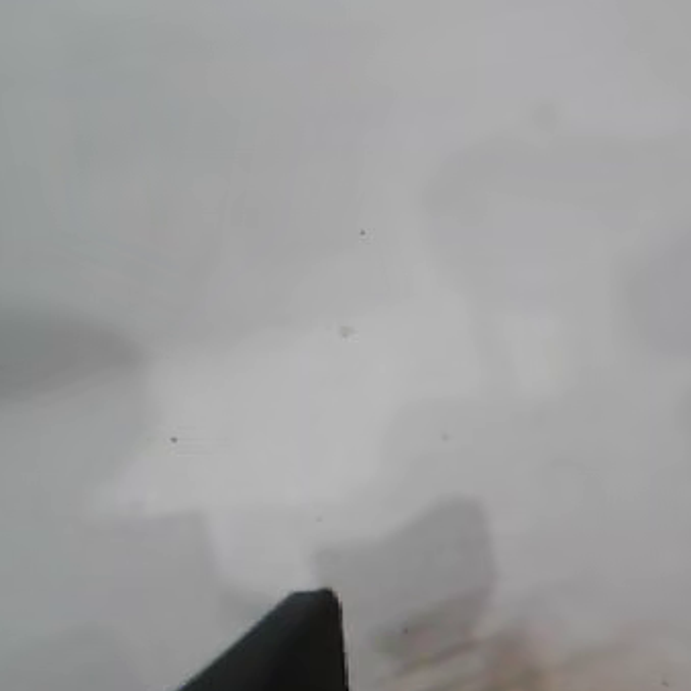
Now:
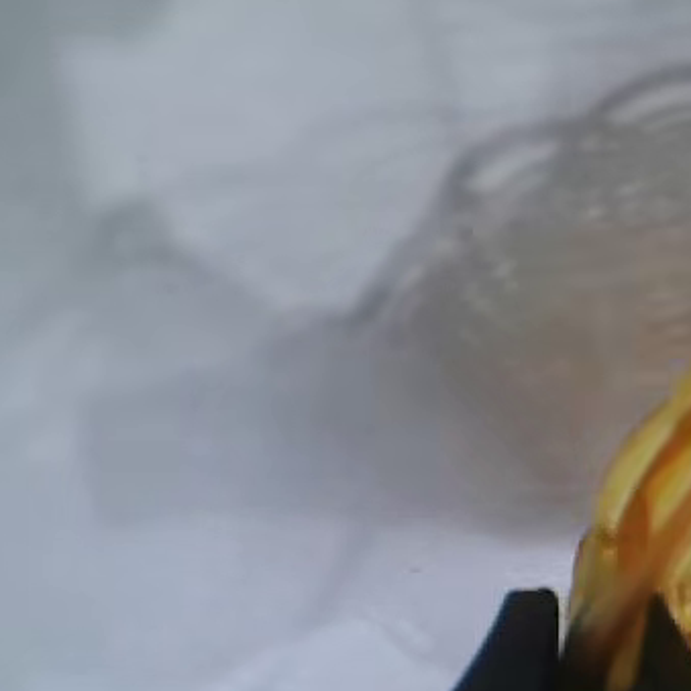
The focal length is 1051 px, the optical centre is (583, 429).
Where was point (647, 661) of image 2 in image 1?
on the gripper
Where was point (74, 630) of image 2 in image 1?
out of view
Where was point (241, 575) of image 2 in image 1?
out of view
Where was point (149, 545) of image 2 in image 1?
out of view
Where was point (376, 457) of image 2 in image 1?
out of view
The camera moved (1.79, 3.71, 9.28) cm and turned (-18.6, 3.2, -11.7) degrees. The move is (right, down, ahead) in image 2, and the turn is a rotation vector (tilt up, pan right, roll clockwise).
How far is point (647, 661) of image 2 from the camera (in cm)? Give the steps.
Match in image 1: it moves with the camera, so can't triangulate
Depth by eye ≈ 10.1 cm
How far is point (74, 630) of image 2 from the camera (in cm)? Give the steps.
Match in image 1: out of view, so can't triangulate
Depth by eye ≈ 17.5 cm
